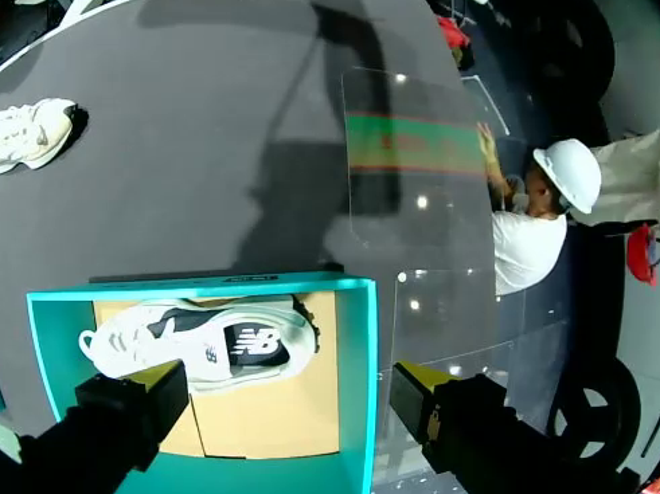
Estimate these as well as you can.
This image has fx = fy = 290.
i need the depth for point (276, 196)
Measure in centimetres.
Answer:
~36.6 centimetres
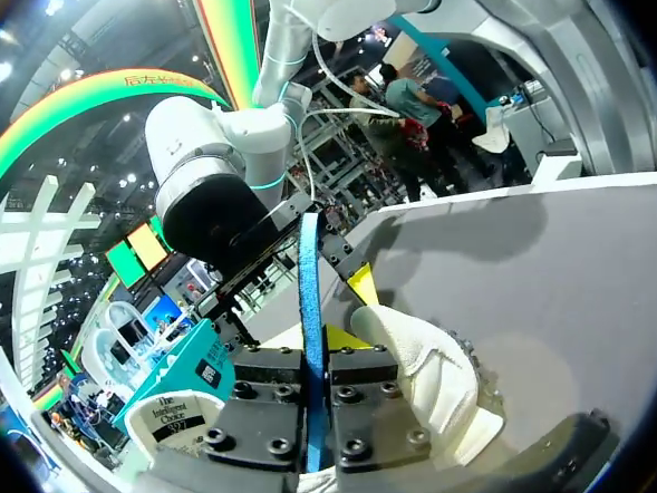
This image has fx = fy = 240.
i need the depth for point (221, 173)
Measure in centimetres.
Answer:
~13.0 centimetres
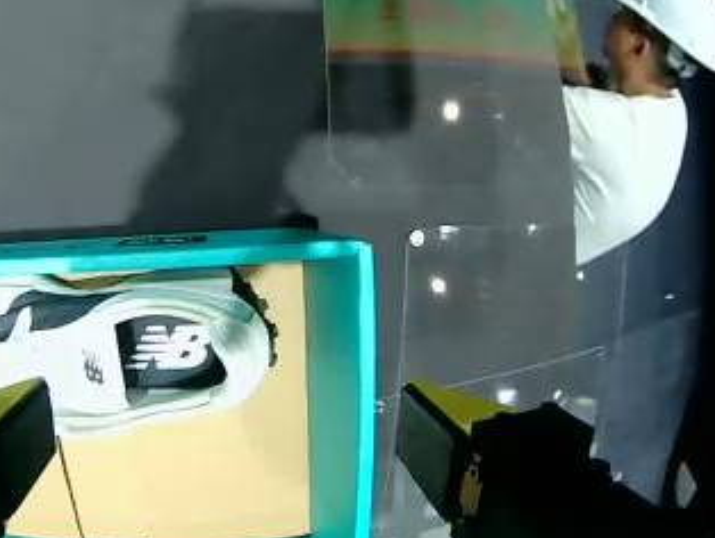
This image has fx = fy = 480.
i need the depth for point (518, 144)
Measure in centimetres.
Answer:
~43.2 centimetres
